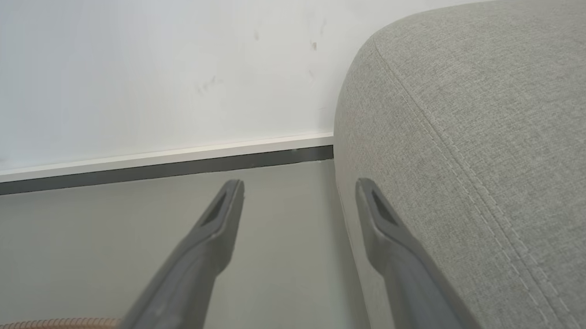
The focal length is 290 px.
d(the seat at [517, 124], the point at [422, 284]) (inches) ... 5
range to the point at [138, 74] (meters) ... 0.49
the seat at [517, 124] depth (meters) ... 0.14
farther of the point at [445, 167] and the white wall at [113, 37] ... white wall at [113, 37]
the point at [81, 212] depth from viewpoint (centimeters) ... 60
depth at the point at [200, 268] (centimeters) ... 7
